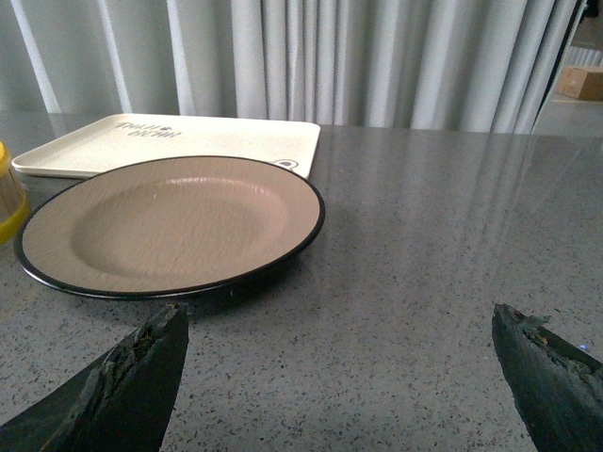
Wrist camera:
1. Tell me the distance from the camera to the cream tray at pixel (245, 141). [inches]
23.5 inches.
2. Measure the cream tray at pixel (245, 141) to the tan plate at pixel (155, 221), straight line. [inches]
11.8 inches.
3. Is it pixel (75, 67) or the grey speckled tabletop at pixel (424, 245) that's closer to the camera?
The grey speckled tabletop at pixel (424, 245).
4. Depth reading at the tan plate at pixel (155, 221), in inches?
13.0 inches.
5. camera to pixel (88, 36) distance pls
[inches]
27.4 inches.
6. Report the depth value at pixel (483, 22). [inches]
24.6 inches.
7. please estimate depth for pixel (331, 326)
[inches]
9.9 inches.
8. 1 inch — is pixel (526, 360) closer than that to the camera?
No.
